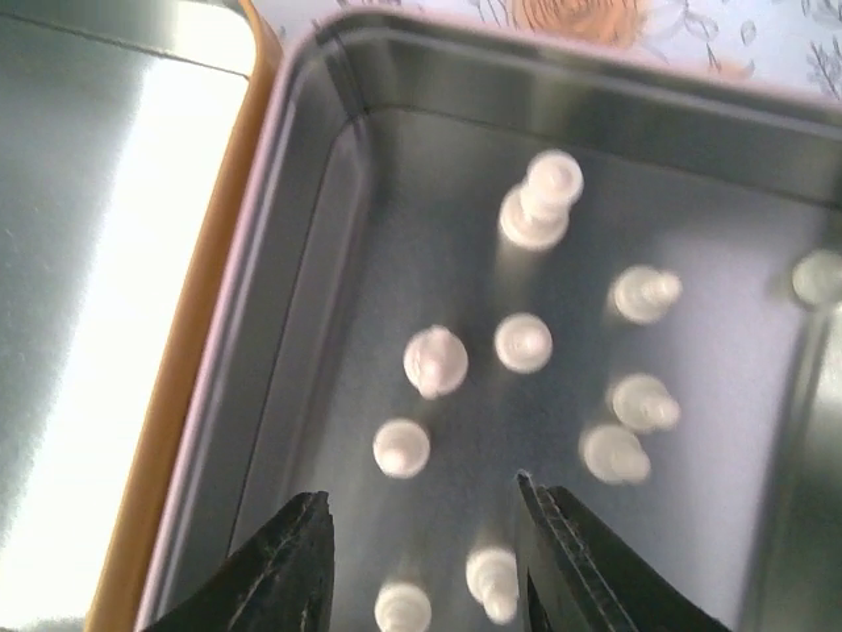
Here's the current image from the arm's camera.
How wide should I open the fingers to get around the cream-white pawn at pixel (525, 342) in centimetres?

approximately 1.6 centimetres

